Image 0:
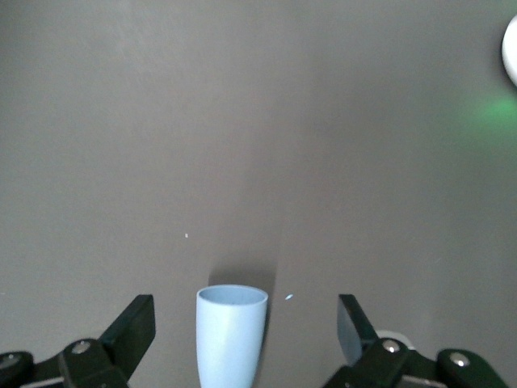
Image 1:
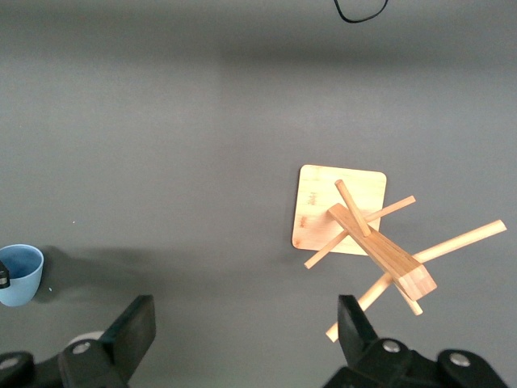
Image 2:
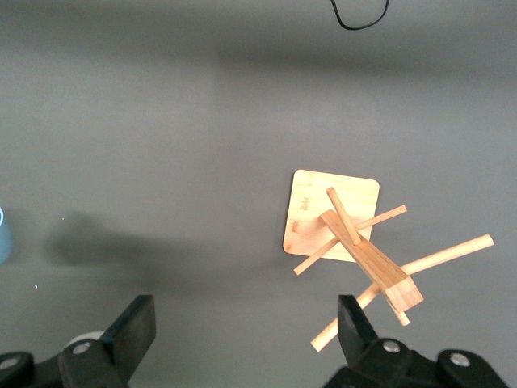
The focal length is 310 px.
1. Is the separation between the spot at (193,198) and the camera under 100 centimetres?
Yes
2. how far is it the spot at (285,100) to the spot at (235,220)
24.1 centimetres
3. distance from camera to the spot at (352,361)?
12.4 centimetres
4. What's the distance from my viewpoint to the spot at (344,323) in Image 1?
13.6 centimetres
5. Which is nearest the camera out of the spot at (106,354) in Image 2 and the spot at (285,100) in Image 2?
The spot at (106,354) in Image 2
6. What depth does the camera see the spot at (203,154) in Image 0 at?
39.8 centimetres
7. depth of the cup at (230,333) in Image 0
30.5 centimetres
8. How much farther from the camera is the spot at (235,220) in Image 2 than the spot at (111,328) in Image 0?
48.1 centimetres
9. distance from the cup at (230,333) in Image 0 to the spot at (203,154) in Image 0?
21.3 centimetres
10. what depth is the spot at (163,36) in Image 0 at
40.6 centimetres
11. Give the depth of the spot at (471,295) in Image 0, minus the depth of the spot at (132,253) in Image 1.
-17.7 centimetres
